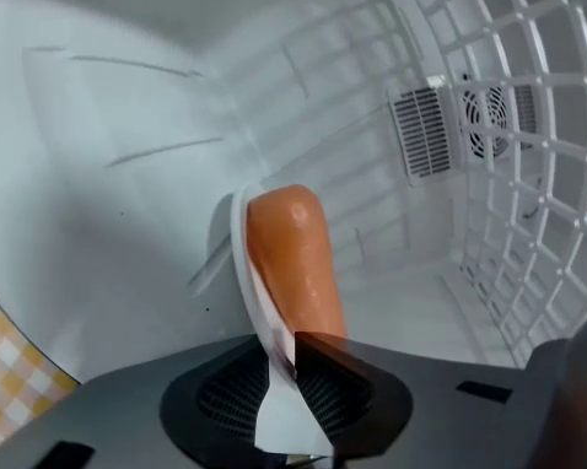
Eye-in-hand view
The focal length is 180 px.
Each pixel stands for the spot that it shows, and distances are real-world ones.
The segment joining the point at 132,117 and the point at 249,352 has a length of 5 inches.
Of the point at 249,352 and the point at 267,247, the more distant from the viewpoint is the point at 267,247.
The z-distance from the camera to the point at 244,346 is 3 inches.
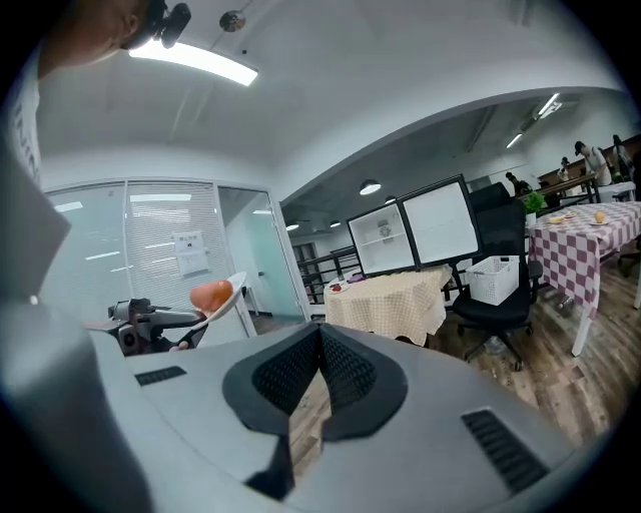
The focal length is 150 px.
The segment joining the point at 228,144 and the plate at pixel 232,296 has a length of 106 inches.
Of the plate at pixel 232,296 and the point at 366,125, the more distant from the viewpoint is the point at 366,125.
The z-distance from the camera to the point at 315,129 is 71 inches.
